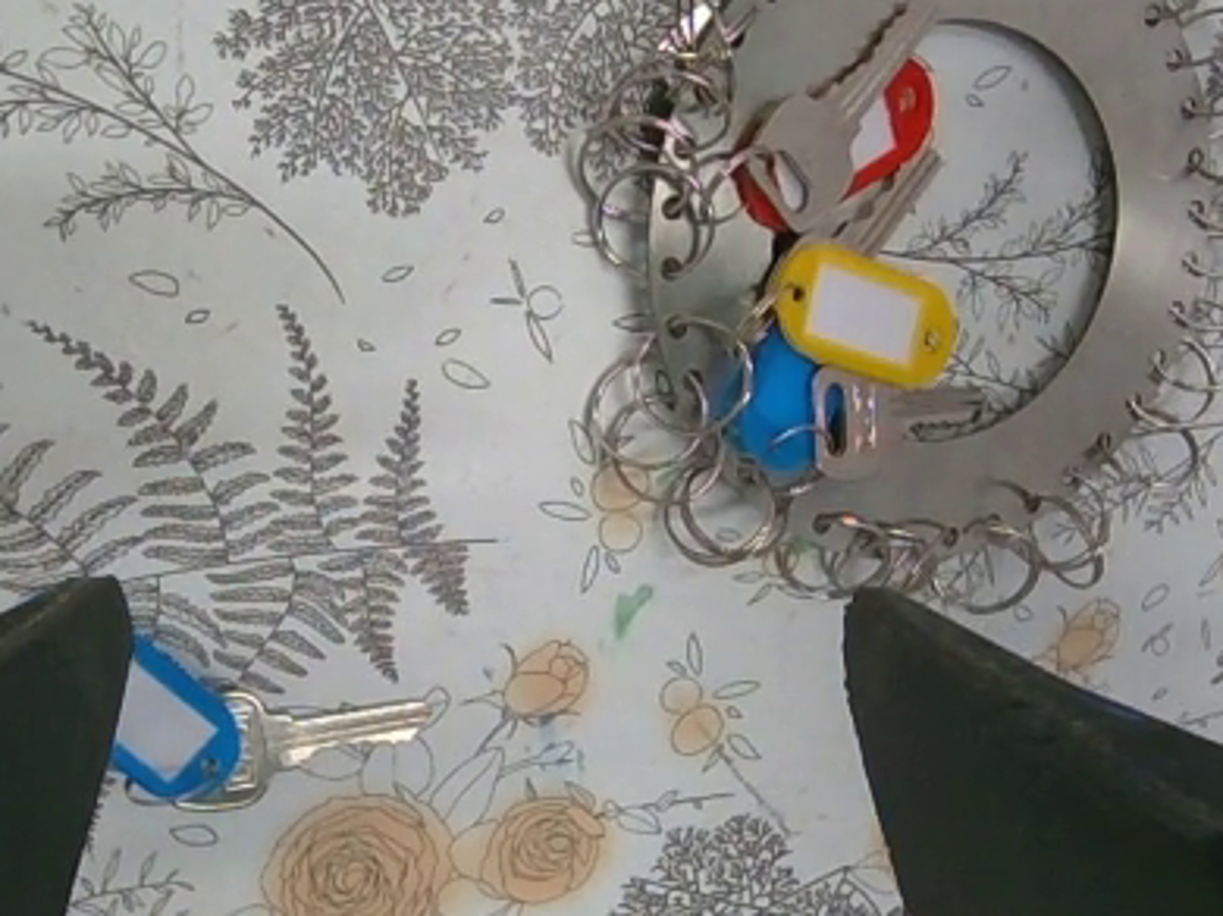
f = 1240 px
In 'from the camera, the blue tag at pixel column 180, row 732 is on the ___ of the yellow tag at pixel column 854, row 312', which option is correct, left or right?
left

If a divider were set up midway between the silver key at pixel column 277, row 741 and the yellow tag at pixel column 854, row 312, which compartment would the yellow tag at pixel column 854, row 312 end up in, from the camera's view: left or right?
right

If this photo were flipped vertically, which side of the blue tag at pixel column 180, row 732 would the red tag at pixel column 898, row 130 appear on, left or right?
right

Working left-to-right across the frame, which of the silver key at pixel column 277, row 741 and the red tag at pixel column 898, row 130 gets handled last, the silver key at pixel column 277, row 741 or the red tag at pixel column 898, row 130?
the red tag

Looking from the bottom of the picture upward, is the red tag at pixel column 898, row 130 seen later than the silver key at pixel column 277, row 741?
yes

